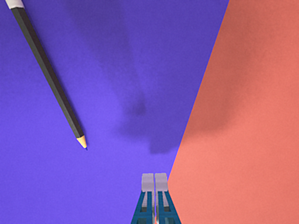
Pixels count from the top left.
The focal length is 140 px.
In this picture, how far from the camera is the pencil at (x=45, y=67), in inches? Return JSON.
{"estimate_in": 4.5}
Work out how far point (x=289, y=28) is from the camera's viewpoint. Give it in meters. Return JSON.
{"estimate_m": 0.116}
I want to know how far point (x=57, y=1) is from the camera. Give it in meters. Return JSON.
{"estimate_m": 0.105}
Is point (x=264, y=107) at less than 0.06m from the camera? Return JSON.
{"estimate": false}
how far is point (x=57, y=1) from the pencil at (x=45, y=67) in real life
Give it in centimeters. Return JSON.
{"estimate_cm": 4.9}
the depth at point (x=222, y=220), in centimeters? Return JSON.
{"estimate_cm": 21.0}
